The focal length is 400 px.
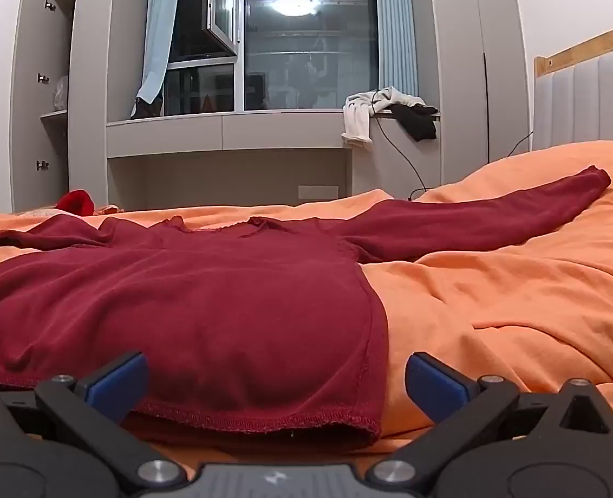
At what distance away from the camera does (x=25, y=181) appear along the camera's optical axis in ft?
6.512

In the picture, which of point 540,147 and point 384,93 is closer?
point 540,147

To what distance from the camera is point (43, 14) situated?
189.3 centimetres

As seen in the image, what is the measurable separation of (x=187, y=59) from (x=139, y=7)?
1.809 ft

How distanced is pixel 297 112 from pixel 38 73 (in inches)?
67.70

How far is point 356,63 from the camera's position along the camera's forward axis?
2.792 m

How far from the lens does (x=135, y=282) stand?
297mm

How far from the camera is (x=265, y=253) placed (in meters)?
0.497

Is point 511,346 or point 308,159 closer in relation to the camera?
point 511,346

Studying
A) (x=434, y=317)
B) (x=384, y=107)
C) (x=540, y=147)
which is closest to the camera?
(x=434, y=317)

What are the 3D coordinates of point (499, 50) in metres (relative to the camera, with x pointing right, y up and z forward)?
(1.109, 1.127, 1.887)

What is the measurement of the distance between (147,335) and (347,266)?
20.3cm

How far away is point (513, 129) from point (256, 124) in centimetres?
141.5

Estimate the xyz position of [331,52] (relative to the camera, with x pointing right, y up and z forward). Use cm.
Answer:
(20.5, 149.0, 277.7)

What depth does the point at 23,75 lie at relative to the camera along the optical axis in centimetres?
183.7

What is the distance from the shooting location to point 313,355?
25.4 centimetres

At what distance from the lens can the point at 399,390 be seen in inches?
9.25

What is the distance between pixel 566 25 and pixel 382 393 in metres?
2.045

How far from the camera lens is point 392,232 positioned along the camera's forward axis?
0.570 metres

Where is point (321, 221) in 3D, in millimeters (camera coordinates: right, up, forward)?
(26, 46, 674)

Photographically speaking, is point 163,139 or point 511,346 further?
point 163,139

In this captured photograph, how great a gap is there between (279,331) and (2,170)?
2.361 meters

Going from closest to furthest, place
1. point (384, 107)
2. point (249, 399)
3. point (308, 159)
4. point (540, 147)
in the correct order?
point (249, 399)
point (540, 147)
point (384, 107)
point (308, 159)
